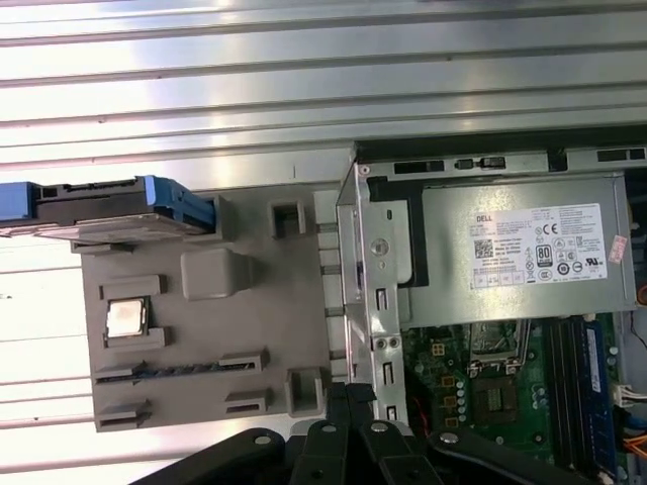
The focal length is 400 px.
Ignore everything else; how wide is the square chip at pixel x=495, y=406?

40 mm

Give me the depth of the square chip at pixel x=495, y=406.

357 mm

